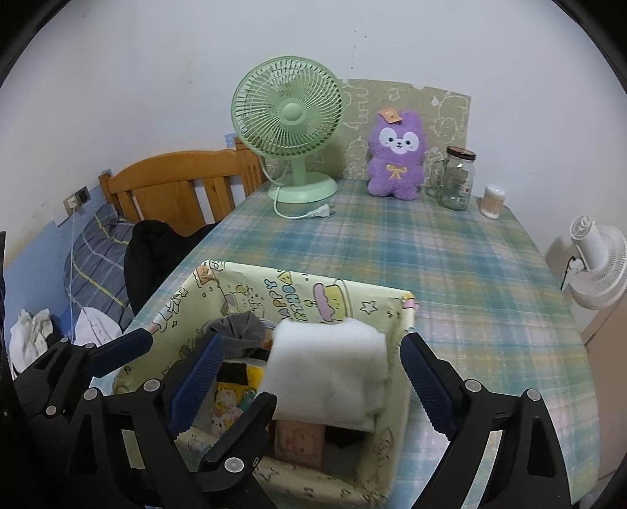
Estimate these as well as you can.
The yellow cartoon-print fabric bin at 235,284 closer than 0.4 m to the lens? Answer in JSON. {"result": true}
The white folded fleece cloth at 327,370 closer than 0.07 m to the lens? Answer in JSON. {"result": false}
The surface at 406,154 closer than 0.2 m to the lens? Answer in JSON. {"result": false}
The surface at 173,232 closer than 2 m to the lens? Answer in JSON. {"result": true}
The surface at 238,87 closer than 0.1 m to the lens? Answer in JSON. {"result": false}
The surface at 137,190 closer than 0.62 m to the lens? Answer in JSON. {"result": false}
